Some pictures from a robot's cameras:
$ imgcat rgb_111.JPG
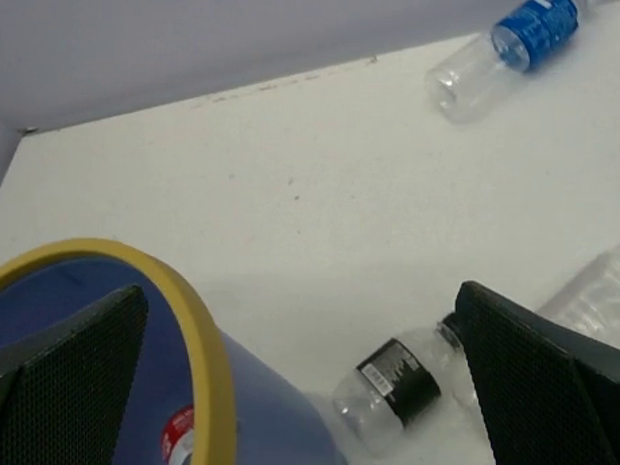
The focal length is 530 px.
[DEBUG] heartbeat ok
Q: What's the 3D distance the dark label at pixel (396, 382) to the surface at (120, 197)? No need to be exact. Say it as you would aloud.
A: fifty-one centimetres
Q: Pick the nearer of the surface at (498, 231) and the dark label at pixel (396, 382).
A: the dark label at pixel (396, 382)
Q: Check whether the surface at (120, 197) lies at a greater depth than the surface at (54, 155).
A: no
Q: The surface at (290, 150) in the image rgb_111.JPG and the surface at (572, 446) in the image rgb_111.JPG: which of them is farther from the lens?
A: the surface at (290, 150) in the image rgb_111.JPG
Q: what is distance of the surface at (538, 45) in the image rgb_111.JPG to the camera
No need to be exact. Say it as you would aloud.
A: fifty-five centimetres
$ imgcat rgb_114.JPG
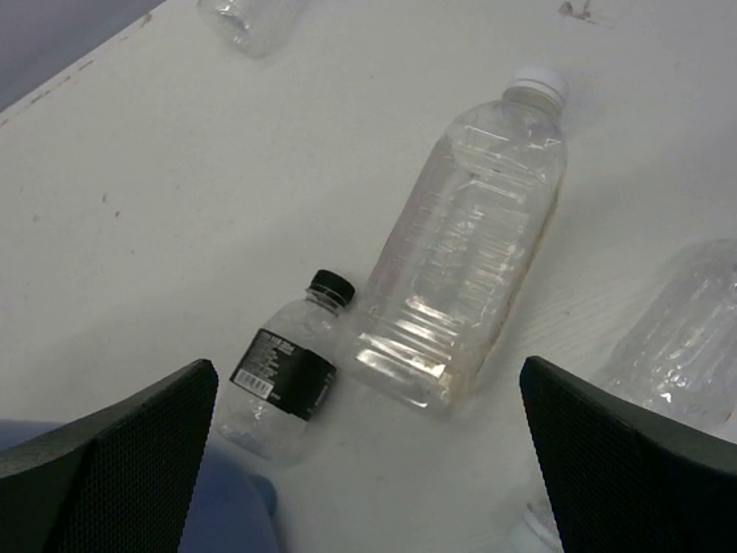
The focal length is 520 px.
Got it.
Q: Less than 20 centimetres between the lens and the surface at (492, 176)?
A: no
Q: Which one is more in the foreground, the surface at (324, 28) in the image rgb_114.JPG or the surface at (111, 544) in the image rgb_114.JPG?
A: the surface at (111, 544) in the image rgb_114.JPG
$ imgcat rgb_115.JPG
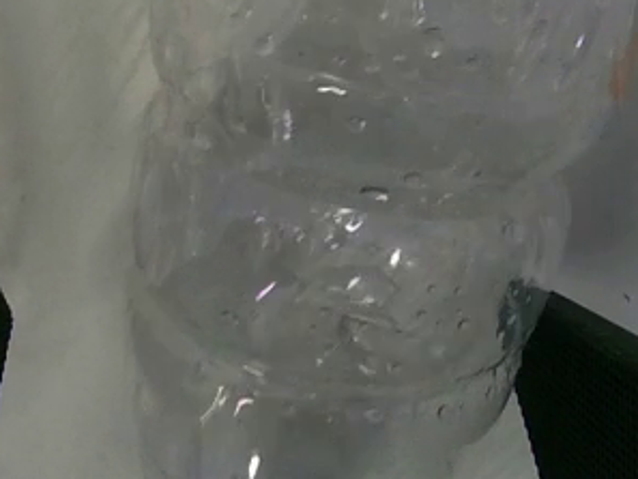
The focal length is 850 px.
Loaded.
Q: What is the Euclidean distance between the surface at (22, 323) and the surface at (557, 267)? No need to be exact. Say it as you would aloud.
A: twelve centimetres
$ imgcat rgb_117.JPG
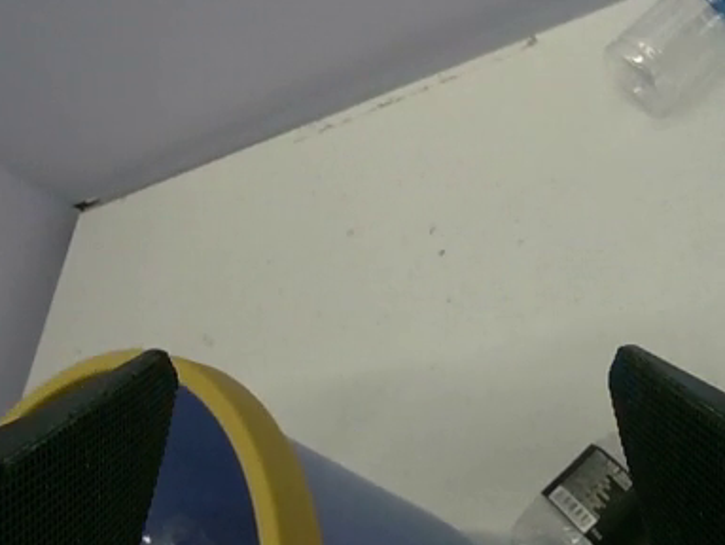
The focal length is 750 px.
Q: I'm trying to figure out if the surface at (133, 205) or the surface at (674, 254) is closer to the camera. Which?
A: the surface at (674, 254)
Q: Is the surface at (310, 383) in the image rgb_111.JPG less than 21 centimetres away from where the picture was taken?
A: no
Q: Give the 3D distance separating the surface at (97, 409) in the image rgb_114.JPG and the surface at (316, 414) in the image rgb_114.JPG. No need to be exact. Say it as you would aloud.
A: twenty-one centimetres
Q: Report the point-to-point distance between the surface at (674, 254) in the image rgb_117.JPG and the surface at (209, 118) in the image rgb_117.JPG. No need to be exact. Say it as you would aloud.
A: fifty-seven centimetres
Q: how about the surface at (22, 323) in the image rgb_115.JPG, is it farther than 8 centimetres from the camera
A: yes
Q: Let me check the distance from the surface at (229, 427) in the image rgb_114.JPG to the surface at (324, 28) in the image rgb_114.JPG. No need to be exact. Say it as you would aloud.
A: thirty-five centimetres
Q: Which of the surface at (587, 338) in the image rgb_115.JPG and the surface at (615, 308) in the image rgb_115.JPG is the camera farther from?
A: the surface at (615, 308) in the image rgb_115.JPG
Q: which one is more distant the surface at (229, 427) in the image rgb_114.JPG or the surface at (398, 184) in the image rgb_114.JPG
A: the surface at (398, 184) in the image rgb_114.JPG
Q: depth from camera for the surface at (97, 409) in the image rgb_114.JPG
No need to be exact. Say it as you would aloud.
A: forty-five centimetres
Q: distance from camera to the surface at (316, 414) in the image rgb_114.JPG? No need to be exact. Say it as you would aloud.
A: thirty-eight centimetres
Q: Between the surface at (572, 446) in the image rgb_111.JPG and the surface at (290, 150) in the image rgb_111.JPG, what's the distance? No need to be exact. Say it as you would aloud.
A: sixty-one centimetres
